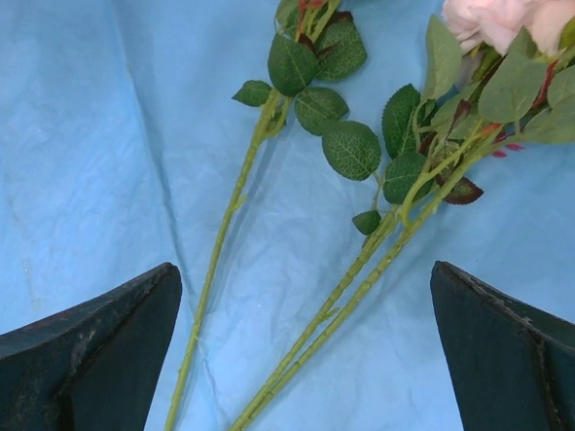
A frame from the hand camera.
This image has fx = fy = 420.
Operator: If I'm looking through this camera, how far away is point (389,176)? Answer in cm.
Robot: 25cm
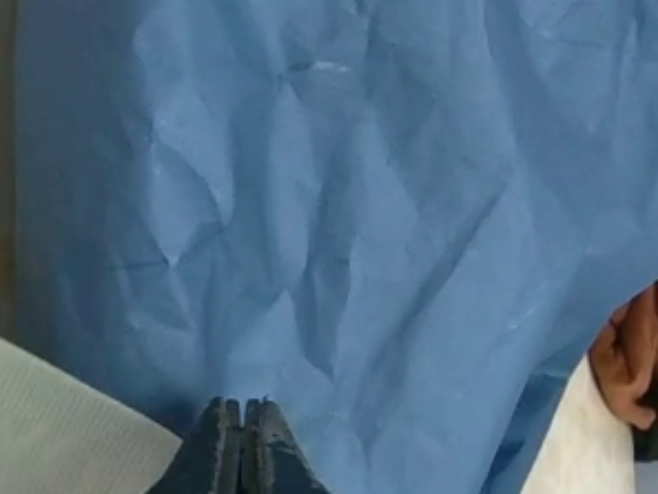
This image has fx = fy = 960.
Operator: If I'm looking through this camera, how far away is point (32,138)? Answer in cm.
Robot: 16cm
